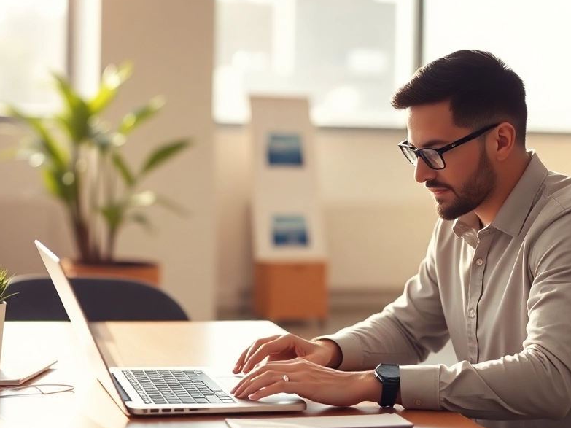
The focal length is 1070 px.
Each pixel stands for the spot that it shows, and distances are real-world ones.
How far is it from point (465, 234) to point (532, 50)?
619 cm

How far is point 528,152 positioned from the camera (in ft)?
6.65

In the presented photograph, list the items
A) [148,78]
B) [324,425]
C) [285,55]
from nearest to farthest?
[324,425], [148,78], [285,55]

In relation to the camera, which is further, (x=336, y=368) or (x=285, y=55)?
(x=285, y=55)

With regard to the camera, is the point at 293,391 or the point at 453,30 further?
the point at 453,30

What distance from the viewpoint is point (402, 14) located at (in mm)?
7635

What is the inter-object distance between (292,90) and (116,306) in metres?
4.92

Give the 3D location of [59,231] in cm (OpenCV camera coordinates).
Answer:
(-142, 11, 682)

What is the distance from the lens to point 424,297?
224 centimetres

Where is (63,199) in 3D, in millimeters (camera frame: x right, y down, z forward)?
(-1082, -72, 5301)

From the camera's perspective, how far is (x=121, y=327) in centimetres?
240

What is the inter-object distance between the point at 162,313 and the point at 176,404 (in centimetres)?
111

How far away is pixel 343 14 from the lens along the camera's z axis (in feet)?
24.7

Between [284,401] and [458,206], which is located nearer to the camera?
[284,401]

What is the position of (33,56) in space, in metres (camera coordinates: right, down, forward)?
(-1.64, -1.03, 7.05)

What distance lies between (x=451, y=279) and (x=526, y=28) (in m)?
6.14

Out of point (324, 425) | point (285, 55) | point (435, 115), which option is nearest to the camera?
point (324, 425)

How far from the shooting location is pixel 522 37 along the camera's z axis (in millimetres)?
7915

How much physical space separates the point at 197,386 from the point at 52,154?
373 centimetres

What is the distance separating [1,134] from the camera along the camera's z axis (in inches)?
269

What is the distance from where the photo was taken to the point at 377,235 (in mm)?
7437

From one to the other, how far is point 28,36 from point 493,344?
5.63 m

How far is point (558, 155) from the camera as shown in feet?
25.5
